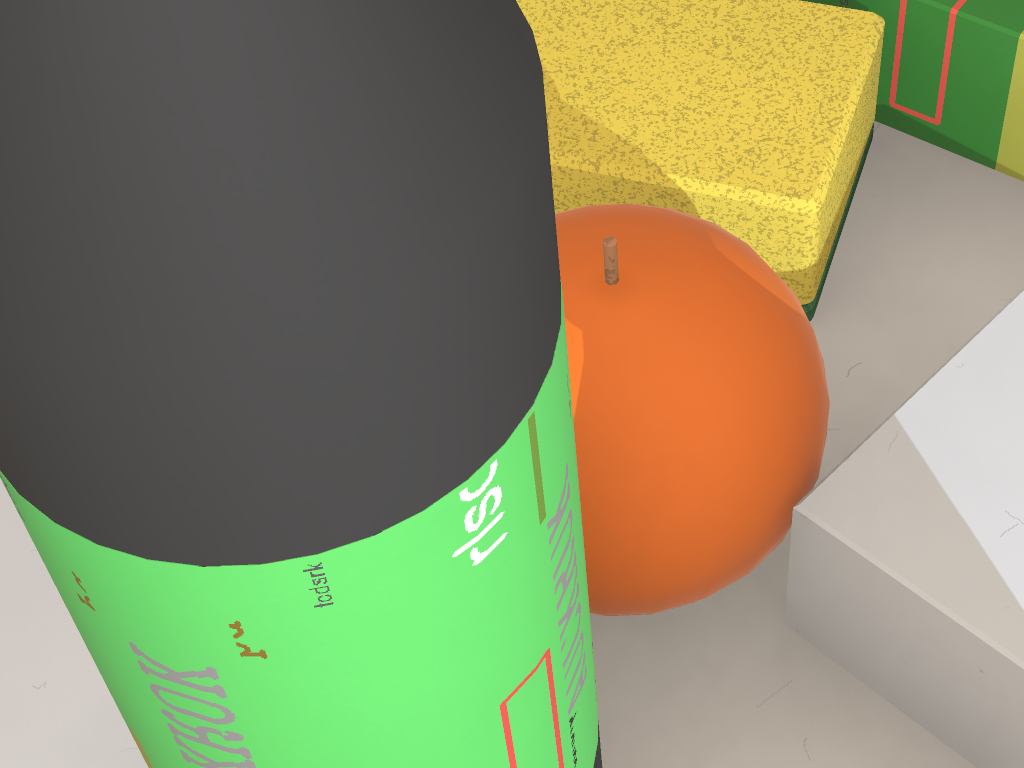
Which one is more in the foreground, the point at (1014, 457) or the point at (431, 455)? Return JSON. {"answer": "point at (431, 455)"}
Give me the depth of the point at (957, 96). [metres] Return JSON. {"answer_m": 0.433}
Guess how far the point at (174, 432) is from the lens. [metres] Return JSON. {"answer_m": 0.185}
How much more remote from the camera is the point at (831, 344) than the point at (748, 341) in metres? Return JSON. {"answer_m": 0.087}
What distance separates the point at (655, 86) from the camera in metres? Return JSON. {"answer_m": 0.413}
